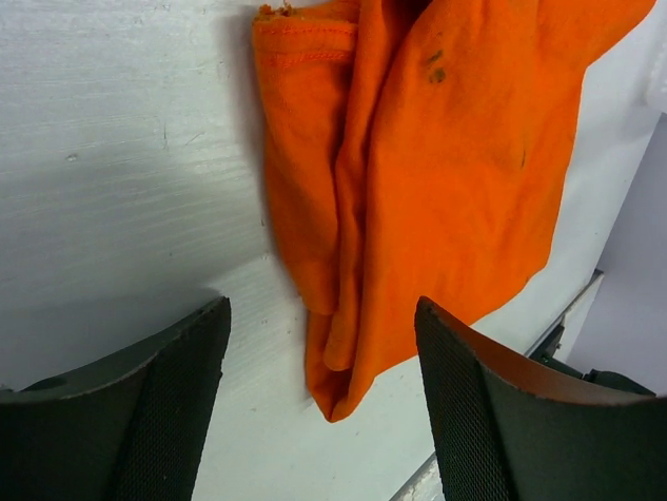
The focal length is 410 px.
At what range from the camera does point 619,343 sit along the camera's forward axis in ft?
2.662

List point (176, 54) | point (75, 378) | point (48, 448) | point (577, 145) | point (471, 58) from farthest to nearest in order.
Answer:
point (577, 145) > point (471, 58) > point (176, 54) > point (75, 378) > point (48, 448)

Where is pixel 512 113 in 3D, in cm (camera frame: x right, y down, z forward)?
(7.6, -5.8, 17.4)

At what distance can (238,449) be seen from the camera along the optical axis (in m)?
0.192

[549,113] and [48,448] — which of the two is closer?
[48,448]

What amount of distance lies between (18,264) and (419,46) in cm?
12.0

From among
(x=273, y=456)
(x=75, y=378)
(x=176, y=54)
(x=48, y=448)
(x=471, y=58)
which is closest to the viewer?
(x=48, y=448)

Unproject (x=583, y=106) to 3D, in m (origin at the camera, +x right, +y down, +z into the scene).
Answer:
(0.214, -0.124, 0.347)

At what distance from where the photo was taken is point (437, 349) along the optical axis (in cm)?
11.8

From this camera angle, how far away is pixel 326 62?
0.391ft

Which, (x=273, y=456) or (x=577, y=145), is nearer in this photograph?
(x=273, y=456)

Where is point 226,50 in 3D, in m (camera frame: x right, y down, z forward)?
(-0.030, -0.055, 0.113)

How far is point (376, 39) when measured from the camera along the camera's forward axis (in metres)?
0.117

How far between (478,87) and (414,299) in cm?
9.5

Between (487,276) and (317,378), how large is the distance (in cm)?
11.7

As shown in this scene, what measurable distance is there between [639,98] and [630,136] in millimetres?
64

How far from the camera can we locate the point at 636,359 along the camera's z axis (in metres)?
0.797

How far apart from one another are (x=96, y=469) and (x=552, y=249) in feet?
1.615

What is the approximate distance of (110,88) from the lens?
9.8cm

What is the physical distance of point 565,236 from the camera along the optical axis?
1.583 feet

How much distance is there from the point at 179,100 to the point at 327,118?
43 mm

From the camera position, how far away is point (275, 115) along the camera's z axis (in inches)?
4.67

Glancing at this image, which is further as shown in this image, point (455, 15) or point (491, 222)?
point (491, 222)
